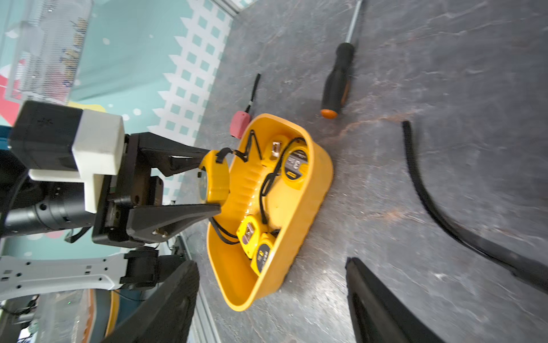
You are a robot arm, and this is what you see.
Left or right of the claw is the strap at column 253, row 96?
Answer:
To line up with the strap at column 253, row 96, the gripper must shift left.
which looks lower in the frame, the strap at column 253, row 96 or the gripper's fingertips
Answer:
In the frame, the gripper's fingertips appear lower than the strap at column 253, row 96.
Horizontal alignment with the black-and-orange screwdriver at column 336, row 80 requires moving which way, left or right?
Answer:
The side of the gripper that the black-and-orange screwdriver at column 336, row 80 is on is the right.
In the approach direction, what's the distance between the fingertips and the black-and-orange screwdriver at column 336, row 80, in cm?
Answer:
To be level with the black-and-orange screwdriver at column 336, row 80, the gripper must still advance 21.2 cm.
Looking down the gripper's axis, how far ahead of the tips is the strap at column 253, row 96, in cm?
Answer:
The forward distance from the fingertips along the gripper's pointing direction to the strap at column 253, row 96 is 41.4 cm.
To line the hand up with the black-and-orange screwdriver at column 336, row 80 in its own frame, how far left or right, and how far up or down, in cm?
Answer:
Aligning the claw with the black-and-orange screwdriver at column 336, row 80 in gripper coordinates takes 8.5 cm to the right and 6.9 cm up.
